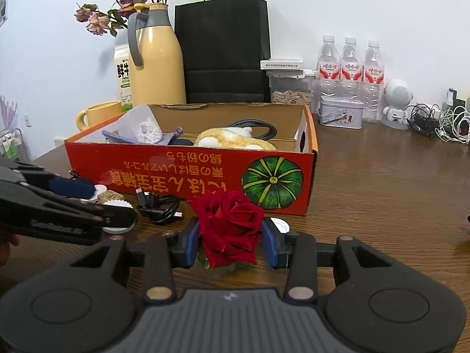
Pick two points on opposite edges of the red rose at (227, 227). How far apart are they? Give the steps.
Real size: about 4.2 cm
Edge pixels: (224, 191), (231, 263)
Apparent size = sqrt((231 - 224)^2 + (263 - 191)^2) = 72 px
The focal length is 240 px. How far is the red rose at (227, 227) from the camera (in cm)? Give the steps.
Depth = focal length * real size / apparent size = 240 * 4.2 / 72 = 14.0 cm
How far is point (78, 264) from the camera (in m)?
0.066
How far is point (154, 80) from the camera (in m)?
0.506
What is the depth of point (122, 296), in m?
0.052
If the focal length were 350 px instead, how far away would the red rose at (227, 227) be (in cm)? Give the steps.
Depth = focal length * real size / apparent size = 350 * 4.2 / 72 = 20.4 cm
